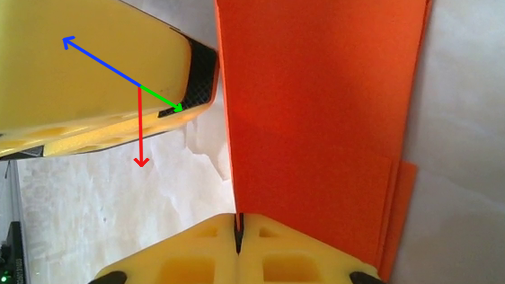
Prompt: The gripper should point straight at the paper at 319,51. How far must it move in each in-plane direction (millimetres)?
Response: right 24 / up 39

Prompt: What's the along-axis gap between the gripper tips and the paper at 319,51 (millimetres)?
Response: 33

